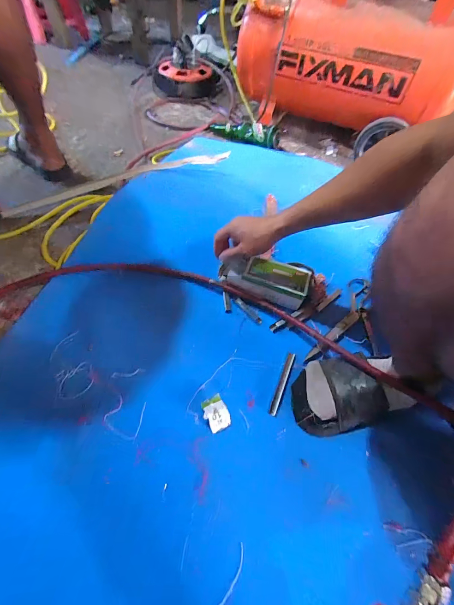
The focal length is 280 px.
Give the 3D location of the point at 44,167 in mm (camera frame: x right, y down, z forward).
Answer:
(-464, -345, 707)

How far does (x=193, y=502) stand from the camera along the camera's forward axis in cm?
34.5

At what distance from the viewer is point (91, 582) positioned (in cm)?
30.6

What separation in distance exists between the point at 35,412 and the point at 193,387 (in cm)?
22.8

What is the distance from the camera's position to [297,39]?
0.74m

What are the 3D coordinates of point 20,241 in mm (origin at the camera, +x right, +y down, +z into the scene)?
(-457, -134, 614)

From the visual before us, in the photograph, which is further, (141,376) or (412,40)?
(412,40)

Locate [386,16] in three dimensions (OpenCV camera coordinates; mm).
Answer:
(399, -714, 694)

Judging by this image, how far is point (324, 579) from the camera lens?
0.31m

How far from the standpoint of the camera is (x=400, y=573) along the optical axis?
321 millimetres

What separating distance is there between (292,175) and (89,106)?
0.78 meters

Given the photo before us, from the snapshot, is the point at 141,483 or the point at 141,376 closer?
the point at 141,483

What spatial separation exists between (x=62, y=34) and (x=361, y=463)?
220.2 centimetres

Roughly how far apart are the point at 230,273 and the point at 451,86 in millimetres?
813

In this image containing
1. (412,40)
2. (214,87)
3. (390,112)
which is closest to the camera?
(412,40)

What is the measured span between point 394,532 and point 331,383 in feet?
0.61

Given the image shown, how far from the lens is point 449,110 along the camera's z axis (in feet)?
2.37

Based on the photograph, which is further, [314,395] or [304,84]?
[304,84]

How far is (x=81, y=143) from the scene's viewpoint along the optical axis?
2.765 feet

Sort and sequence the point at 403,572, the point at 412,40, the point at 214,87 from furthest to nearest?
the point at 214,87 → the point at 412,40 → the point at 403,572

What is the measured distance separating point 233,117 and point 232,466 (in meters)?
1.09

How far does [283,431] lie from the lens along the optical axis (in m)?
0.40

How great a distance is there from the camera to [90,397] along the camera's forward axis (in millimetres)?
415
